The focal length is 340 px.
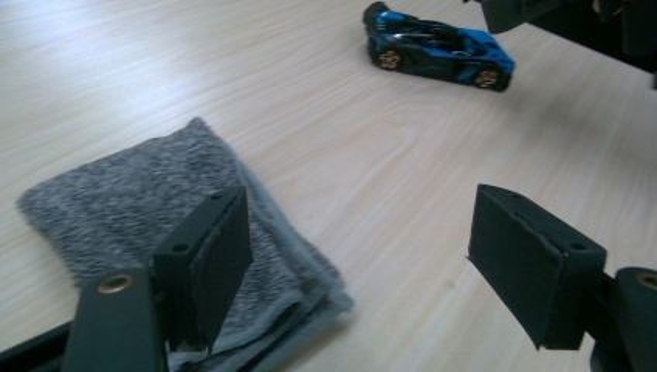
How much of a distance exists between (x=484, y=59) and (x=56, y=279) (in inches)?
13.31

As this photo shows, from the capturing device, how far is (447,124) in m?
0.272

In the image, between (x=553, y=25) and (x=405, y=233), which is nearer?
(x=405, y=233)

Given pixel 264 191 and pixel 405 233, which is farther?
pixel 405 233

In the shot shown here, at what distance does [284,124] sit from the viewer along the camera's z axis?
248mm

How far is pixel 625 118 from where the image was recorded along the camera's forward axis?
0.310m

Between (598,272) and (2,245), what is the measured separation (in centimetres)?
23.8

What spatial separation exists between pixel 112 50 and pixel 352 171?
9.09 inches

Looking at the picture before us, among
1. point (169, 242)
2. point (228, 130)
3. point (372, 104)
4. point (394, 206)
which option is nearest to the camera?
point (169, 242)

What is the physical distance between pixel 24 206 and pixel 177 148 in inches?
2.86

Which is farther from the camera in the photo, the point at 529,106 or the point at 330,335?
the point at 529,106

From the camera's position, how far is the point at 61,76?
0.251 metres

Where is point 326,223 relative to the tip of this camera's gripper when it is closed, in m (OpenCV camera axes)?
(-0.011, 0.015, 0.084)

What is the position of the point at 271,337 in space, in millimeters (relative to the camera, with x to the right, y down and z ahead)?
(-23, 61, 135)

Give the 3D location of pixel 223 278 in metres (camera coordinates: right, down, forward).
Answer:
(-0.025, 0.022, 0.081)

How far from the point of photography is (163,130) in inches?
9.04

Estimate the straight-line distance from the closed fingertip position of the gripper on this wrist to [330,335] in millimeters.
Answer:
77

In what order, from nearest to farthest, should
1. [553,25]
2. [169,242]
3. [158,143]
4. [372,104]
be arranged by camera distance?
[169,242]
[158,143]
[372,104]
[553,25]

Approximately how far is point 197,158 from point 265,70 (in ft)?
0.452

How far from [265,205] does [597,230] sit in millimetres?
215

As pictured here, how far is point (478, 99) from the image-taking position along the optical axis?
30.1cm

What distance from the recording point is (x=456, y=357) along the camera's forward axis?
15.8cm

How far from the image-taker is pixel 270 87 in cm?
27.4

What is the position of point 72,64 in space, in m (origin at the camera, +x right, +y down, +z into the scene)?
(-0.202, -0.096, 0.263)

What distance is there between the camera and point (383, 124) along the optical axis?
10.32 inches

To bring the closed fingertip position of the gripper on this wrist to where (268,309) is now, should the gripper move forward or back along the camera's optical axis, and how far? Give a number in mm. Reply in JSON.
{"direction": "forward", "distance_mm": 21}

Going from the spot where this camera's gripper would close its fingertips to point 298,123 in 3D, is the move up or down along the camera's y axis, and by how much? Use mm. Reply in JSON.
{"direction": "up", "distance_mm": 54}
